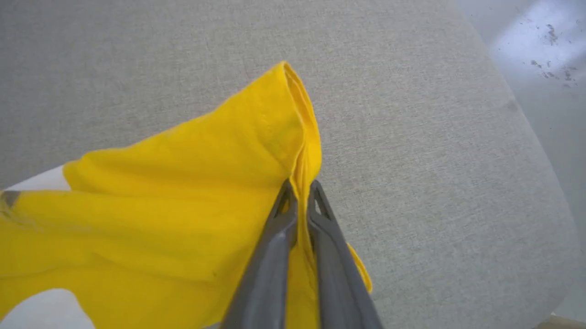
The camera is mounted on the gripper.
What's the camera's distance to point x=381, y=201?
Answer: 0.152 m.
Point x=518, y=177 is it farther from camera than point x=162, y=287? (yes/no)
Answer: Yes.
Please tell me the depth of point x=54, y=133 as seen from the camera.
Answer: 0.142 m.
